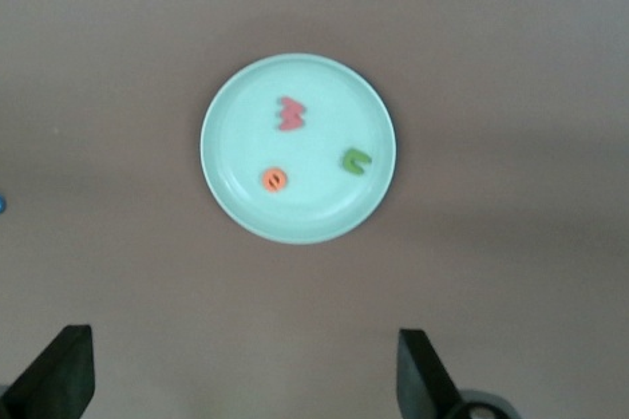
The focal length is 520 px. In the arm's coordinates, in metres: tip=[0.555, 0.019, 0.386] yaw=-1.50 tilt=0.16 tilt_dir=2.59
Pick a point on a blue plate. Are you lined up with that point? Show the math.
Blue plate: at (297, 135)
Going straight down, the gripper lands at: (305, 118)
Gap right in the image ≈ -0.007 m
Gap up in the image ≈ -0.019 m
Image right, in the arm's axes = (cos(yaw), sin(yaw)) = (cos(-1.50), sin(-1.50)) = (0.071, -0.997)
Image up, in the arm's axes = (-sin(yaw), cos(yaw)) = (0.997, 0.071)
Move = gap right × image right + gap up × image up = -0.007 × (0.071, -0.997) + (-0.019) × (0.997, 0.071) = (-0.019, 0.006) m
New position = tip + move = (0.555, 0.019) + (-0.019, 0.006) = (0.536, 0.025) m
Distance to move = √((-0.019)² + 0.006²) = 0.01992 m
Lined up (within 0.02 m)? 0.01992 < 0.02, so yes
